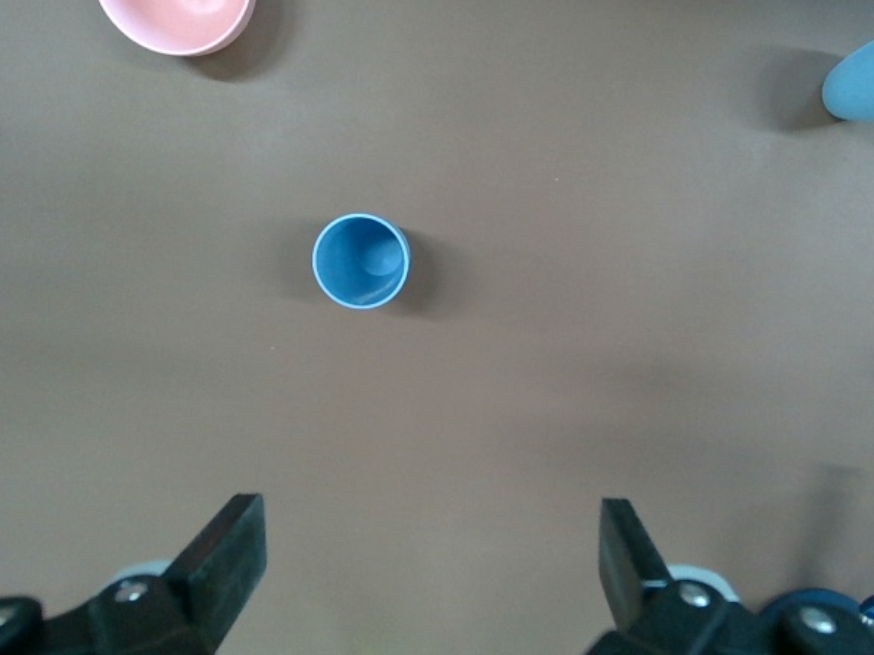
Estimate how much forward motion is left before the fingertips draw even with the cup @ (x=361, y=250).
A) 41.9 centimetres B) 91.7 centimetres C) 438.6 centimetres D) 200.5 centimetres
A)
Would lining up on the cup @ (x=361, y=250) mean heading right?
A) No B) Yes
A)
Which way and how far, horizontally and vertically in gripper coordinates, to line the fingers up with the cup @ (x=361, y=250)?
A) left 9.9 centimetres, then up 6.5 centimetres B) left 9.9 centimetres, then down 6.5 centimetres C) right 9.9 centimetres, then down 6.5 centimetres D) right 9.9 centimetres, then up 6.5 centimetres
A)
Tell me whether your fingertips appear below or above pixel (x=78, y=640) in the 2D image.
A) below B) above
B)
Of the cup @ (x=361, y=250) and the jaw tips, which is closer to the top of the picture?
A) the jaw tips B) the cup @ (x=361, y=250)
B)
